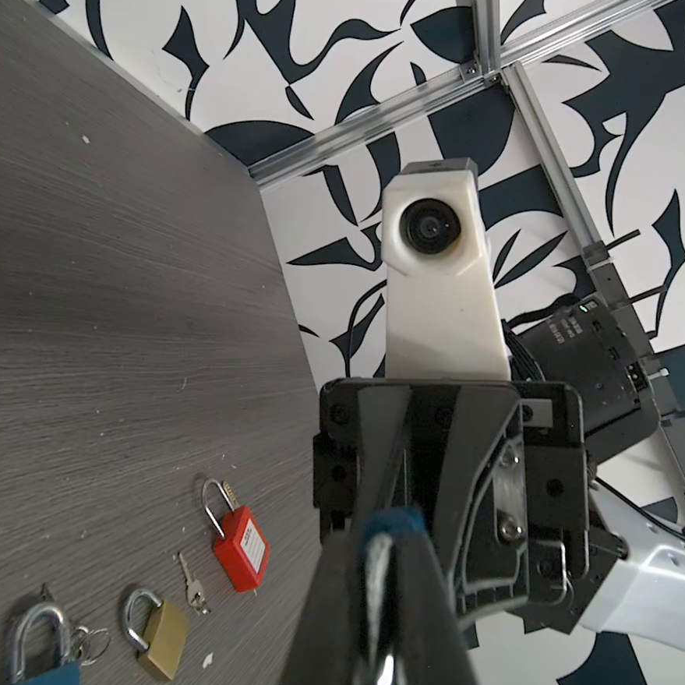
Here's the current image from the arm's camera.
Operator: Estimate depth: the small key at [194, 586]. Answer in m. Return JSON.
Robot: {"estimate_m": 0.376}
Operator: Could you tell me how long the brass padlock at [163, 641] is in the real world? Answer in m. Return JSON.
Robot: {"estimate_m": 0.046}
Operator: How far into the scene is the red padlock at [241, 547], counting from the camera? Answer in m. Return JSON.
Robot: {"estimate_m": 0.414}
Operator: How far back from the lens is the brass padlock at [163, 641]? Answer in m. Return JSON.
Robot: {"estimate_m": 0.320}
